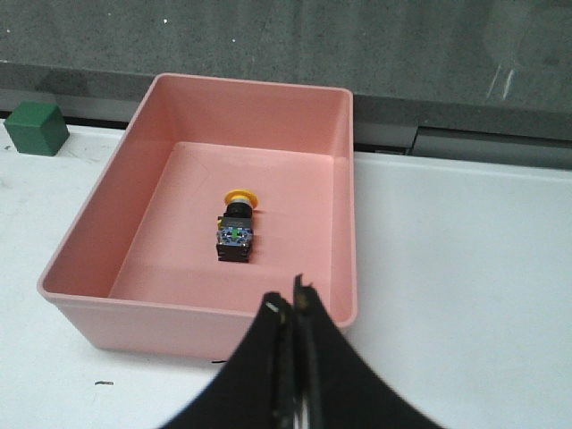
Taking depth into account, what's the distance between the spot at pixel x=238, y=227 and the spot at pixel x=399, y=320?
~18.6 cm
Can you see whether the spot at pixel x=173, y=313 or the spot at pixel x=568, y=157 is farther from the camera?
the spot at pixel x=568, y=157
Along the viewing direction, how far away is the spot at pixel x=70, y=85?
~56.6 cm
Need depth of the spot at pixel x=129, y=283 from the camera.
~44.2 cm
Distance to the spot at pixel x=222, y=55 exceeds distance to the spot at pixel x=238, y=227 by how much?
~12.7 cm
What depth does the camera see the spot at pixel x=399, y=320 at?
~43.2 cm
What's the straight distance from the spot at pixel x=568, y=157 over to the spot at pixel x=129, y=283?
~56.7 cm
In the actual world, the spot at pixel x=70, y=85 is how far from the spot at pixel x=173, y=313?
~38.5 cm
